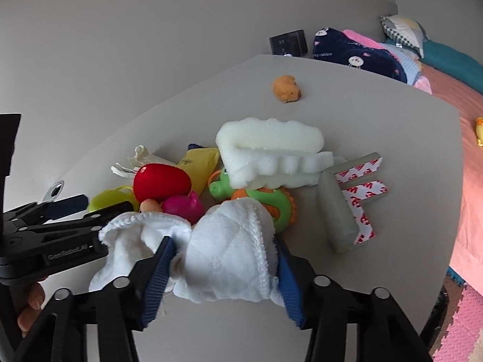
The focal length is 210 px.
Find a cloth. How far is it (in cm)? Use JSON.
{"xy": [230, 259], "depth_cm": 9.3}
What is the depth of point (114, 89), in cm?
33.6
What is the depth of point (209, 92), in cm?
37.2
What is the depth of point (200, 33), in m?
0.374
